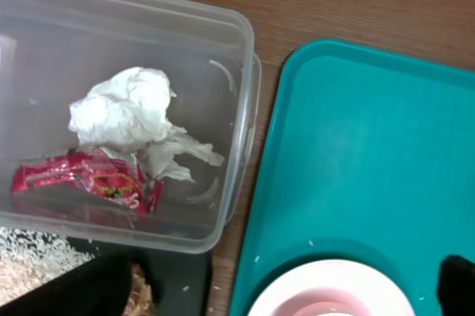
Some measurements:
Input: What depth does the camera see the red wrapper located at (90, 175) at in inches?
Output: I'd say 11.5 in.
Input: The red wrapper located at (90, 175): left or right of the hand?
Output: Left, judging by the image.
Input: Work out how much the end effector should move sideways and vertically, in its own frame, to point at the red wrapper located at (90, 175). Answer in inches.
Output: It's 6.9 in left and 3.0 in down.
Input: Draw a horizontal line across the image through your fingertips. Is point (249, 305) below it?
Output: Yes.
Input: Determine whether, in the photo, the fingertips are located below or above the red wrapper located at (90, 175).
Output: In the photo, the fingertips are below the red wrapper located at (90, 175).
